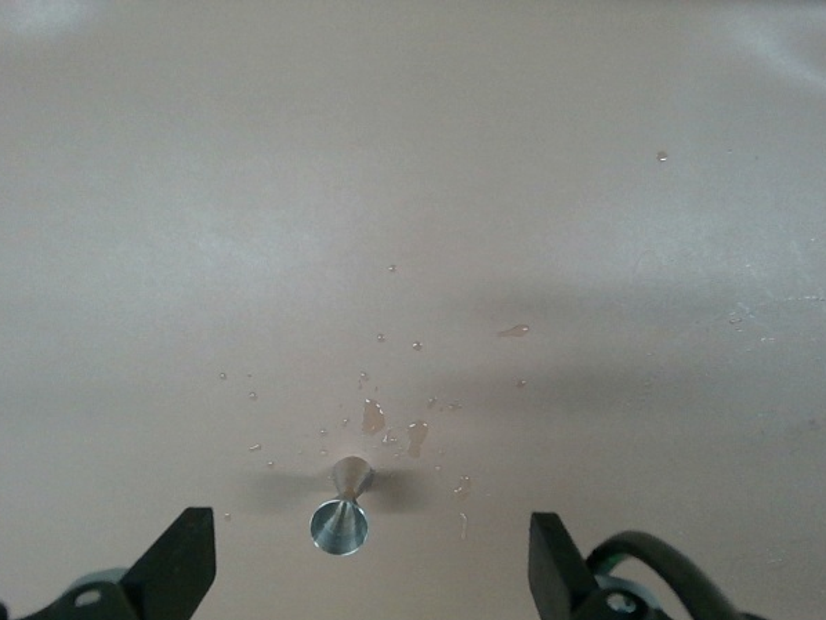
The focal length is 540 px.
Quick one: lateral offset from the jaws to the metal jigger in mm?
47 mm to the left.
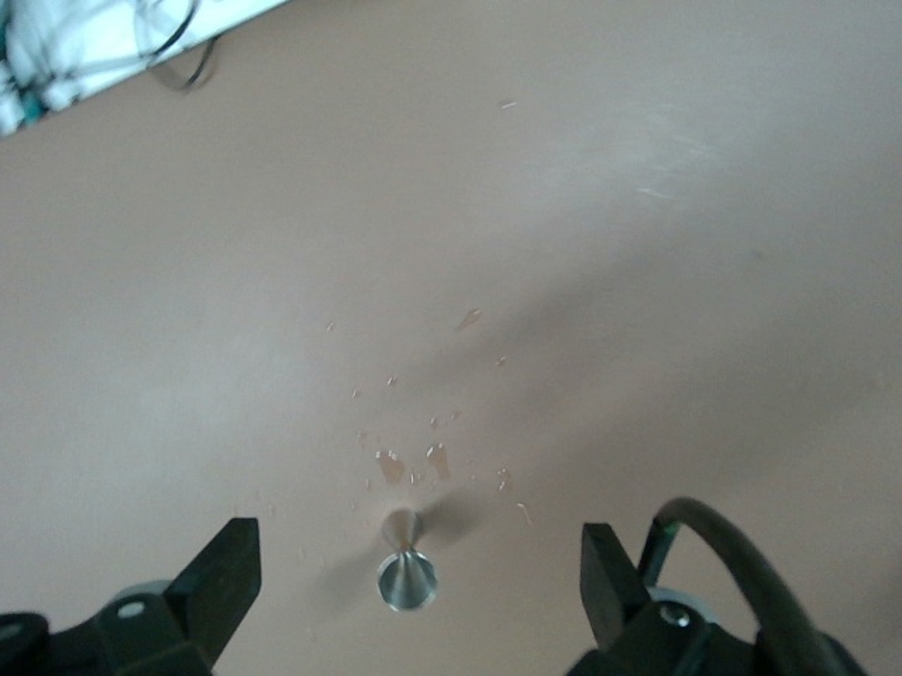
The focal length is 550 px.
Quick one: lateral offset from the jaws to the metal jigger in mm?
28 mm to the left.
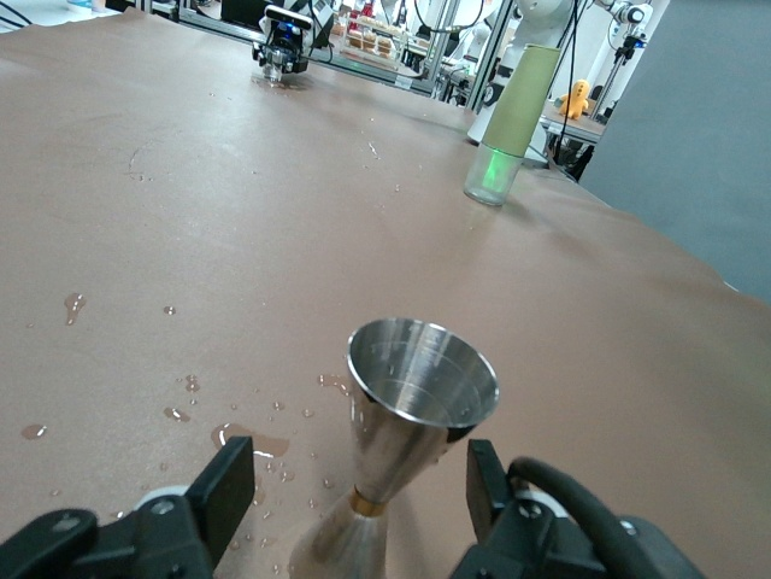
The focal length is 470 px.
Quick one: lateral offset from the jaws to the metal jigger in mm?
23 mm to the right.
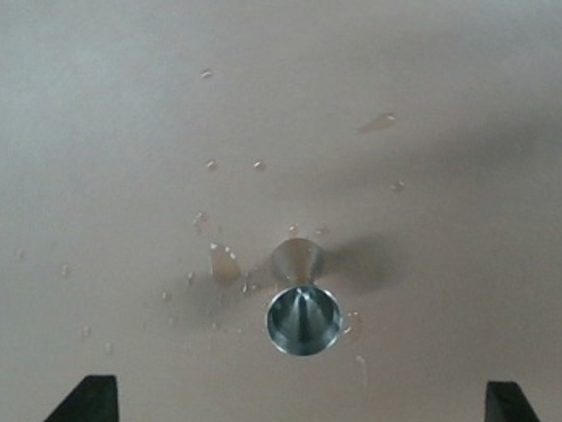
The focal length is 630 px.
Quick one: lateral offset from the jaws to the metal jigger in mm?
15 mm to the left.
